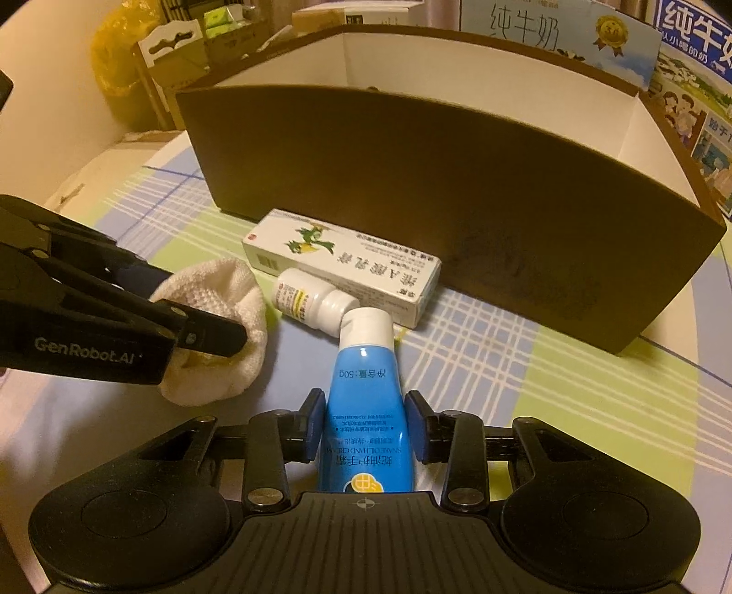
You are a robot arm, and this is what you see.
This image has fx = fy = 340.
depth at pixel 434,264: 0.19 m
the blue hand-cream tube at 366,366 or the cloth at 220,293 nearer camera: the blue hand-cream tube
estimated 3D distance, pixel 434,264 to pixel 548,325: 0.08 m
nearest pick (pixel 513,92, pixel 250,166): pixel 250,166
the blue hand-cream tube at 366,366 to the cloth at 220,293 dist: 0.09 m
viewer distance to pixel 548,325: 0.19 m
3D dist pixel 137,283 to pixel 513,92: 0.38 m
